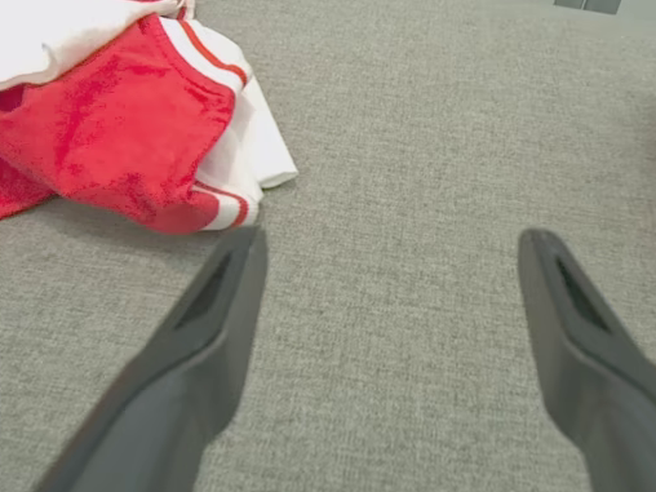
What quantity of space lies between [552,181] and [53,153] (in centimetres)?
17.9

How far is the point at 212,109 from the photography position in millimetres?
211

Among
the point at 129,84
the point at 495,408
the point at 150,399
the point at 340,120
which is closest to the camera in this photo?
the point at 150,399

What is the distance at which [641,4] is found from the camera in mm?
661

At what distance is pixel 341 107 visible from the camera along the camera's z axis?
27.0 cm

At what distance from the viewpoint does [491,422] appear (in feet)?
0.564

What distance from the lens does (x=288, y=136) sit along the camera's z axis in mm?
255

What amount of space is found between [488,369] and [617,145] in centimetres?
13.5

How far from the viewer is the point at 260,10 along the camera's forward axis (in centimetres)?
34.5

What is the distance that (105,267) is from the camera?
0.671 feet

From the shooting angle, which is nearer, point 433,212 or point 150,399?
point 150,399

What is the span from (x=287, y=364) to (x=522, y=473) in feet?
0.229

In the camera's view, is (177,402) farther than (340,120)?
No

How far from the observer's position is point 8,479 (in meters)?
0.161

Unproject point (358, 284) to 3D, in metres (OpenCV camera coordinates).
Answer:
(0.010, 0.012, 0.202)

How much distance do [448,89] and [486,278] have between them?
0.379ft

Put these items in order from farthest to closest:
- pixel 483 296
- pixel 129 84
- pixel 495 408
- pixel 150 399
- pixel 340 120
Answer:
pixel 340 120, pixel 129 84, pixel 483 296, pixel 495 408, pixel 150 399

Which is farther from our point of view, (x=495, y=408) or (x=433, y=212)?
(x=433, y=212)

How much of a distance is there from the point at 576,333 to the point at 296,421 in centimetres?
10.7

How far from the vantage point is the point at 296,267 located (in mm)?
206

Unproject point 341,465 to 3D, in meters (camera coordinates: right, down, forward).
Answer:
(0.004, 0.056, 0.164)

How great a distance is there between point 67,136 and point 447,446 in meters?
0.151

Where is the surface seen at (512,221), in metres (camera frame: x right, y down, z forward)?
(0.067, -0.009, 0.224)
